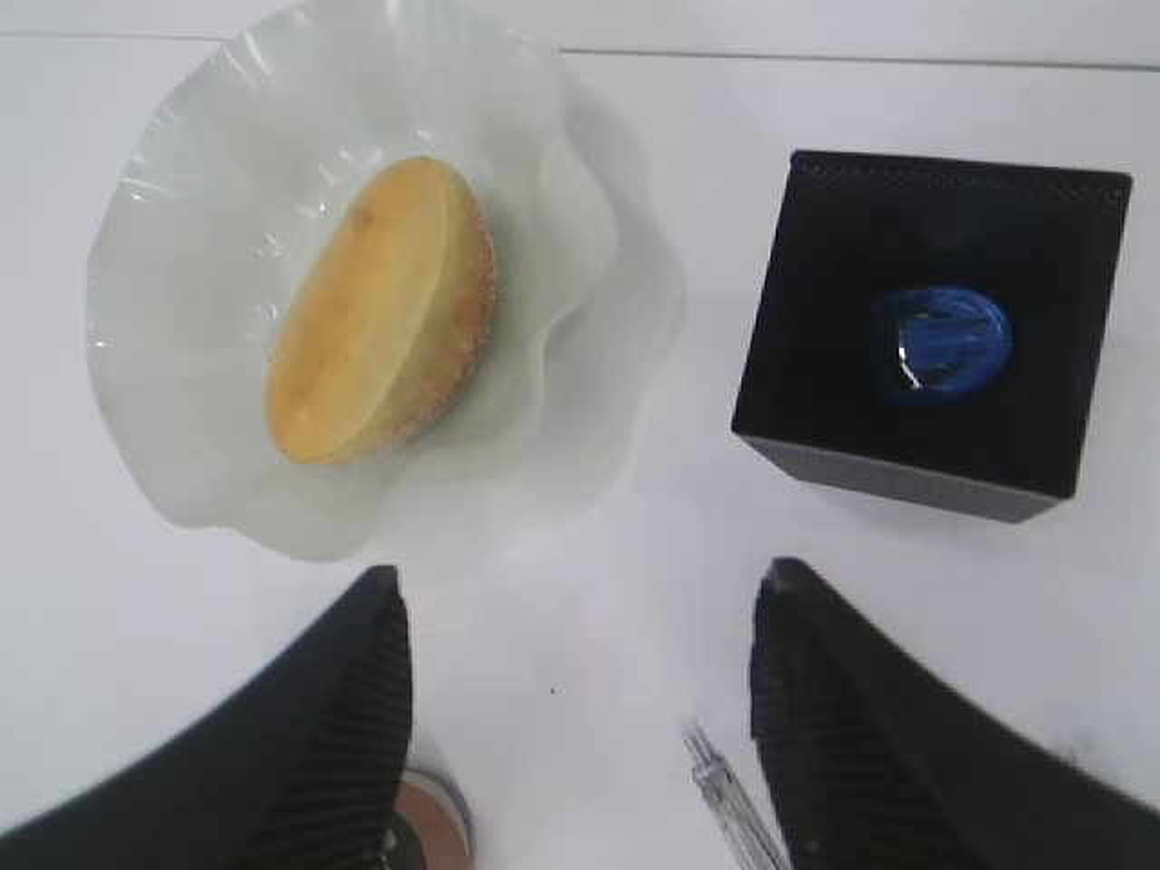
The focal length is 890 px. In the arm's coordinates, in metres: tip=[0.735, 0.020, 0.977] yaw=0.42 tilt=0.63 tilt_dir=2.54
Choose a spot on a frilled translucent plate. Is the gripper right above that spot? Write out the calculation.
Frilled translucent plate: pixel (171, 435)
Where the gripper would land: (768, 529)
Offset right in the image ≈ -0.219 m
Offset up in the image ≈ 0.035 m
Image right, in the arm's axes = (cos(yaw), sin(yaw)) = (cos(0.42), sin(0.42)) = (0.913, 0.408)
Image up, in the arm's axes = (-sin(yaw), cos(yaw)) = (-0.408, 0.913)
Move = offset right × image right + offset up × image up = -0.219 × (0.913, 0.408) + 0.035 × (-0.408, 0.913) = (-0.214, -0.057) m
New position = tip + move = (0.735, 0.020) + (-0.214, -0.057) = (0.521, -0.037) m
Length of the move = √((-0.214)² + (-0.057)²) = 0.221 m
Lined up (within 0.02 m)? 0.221 ≥ 0.02, so no
